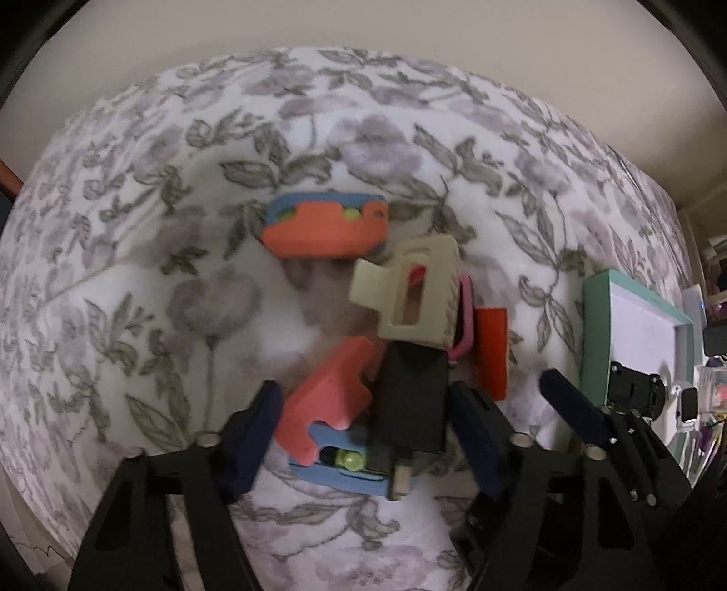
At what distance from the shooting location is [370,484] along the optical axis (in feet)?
0.41

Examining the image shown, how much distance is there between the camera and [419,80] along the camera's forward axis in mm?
208

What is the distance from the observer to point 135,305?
0.15 meters

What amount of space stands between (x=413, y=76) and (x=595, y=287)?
0.26m

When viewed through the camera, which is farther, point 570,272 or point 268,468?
point 570,272

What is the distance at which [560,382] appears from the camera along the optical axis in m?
0.12

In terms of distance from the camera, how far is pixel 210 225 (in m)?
0.16

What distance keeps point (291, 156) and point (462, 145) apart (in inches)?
5.34

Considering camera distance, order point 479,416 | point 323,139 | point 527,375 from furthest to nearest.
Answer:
1. point 323,139
2. point 527,375
3. point 479,416

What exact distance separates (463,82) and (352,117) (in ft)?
0.51

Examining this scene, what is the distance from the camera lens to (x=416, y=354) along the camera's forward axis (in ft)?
0.40

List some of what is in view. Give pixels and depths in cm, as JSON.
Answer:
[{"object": "black plug adapter", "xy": [410, 409], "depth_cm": 10.3}, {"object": "flowered fleece blanket", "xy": [136, 273], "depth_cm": 15.4}, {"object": "coral-and-blue plastic clip", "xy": [325, 416], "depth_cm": 12.9}]

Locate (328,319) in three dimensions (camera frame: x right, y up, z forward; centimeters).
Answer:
(-1.9, -0.4, 15.8)

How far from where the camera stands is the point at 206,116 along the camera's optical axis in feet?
0.62

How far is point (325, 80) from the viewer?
0.660 ft

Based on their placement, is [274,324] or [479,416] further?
[274,324]

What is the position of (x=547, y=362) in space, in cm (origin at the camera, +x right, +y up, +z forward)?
(12.8, -3.4, 16.0)

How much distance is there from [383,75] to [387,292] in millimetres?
241
